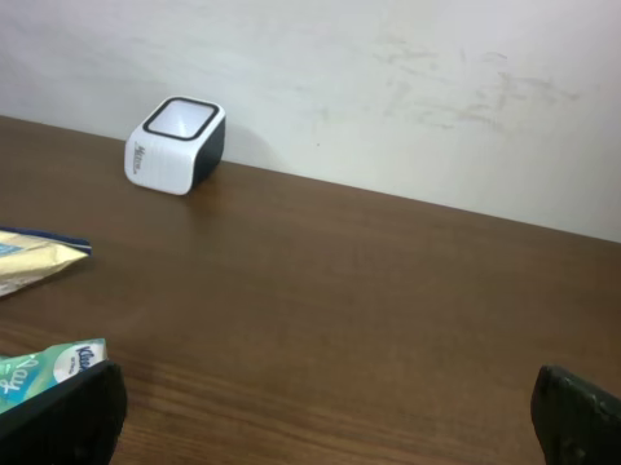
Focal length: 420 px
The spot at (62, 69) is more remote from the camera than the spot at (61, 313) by 29 cm.
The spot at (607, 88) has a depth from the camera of 50 cm.
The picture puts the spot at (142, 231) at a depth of 44 cm.
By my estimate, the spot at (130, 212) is 47 cm from the camera.
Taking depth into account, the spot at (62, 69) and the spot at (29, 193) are 25 cm apart.
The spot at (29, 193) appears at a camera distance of 48 cm.
